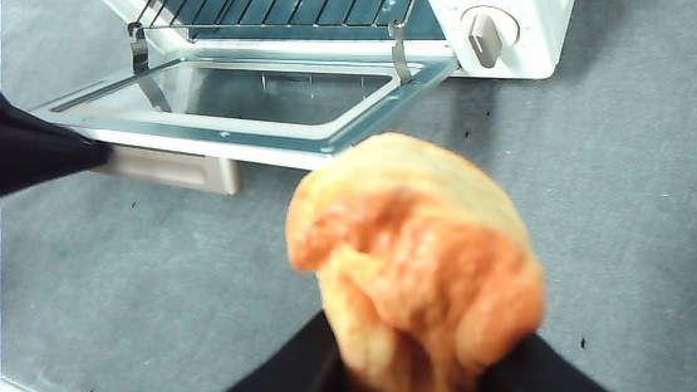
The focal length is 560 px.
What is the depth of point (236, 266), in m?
0.421
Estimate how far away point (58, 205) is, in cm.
52.8
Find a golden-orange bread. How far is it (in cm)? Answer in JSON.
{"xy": [415, 241], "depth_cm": 8.2}
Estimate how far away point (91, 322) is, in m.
0.442
